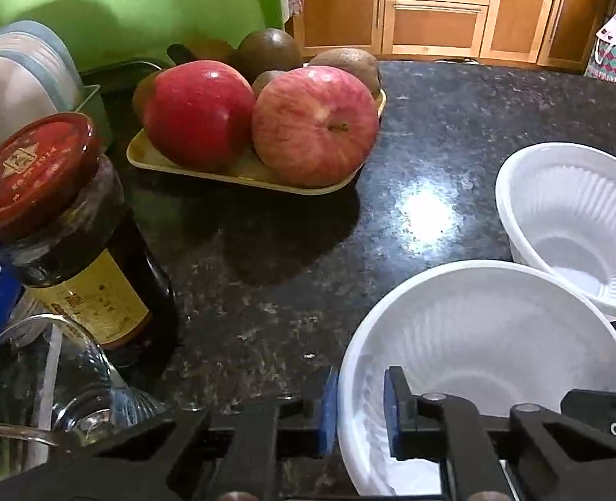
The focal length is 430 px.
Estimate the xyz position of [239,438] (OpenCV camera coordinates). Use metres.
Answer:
(-0.015, 0.038, 0.080)

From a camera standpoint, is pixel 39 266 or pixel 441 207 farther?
pixel 441 207

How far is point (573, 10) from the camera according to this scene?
6.280 feet

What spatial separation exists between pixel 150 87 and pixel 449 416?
0.274 metres

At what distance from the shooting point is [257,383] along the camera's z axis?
0.215m

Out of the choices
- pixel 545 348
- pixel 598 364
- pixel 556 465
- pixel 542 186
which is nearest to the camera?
pixel 556 465

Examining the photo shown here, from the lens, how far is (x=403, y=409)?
0.328 feet

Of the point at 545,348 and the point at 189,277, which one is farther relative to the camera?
the point at 189,277

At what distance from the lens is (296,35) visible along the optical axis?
2.238m

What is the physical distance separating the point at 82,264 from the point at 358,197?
0.618 ft

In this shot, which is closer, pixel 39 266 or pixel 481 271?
pixel 39 266

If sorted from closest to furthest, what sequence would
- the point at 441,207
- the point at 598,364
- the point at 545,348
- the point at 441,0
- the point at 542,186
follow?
the point at 598,364 < the point at 545,348 < the point at 542,186 < the point at 441,207 < the point at 441,0

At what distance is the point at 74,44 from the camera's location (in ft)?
1.224

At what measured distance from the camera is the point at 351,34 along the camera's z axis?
223.2cm

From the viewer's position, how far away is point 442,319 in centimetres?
17.6

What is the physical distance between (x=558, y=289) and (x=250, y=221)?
194mm

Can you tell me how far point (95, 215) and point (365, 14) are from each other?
239.1cm

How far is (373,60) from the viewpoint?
327 mm

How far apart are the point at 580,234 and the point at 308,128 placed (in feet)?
0.639

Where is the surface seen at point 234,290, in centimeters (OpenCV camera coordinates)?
(-4.4, 2.3, 25.1)

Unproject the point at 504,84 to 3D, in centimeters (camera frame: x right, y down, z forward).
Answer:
(19.5, -17.4, 38.1)

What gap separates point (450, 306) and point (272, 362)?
99mm

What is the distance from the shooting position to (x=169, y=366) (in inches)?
8.81
